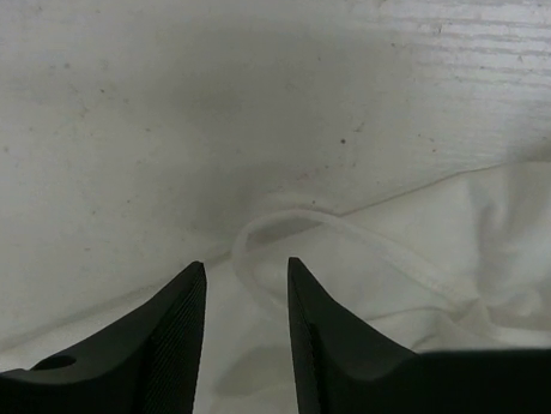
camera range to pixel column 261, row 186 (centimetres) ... 16.5
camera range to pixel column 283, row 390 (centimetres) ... 18.5
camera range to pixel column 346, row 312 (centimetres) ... 10.0
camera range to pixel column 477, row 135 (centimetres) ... 14.6
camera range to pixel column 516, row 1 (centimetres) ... 13.4
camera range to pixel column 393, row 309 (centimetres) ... 16.7
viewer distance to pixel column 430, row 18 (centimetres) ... 14.0
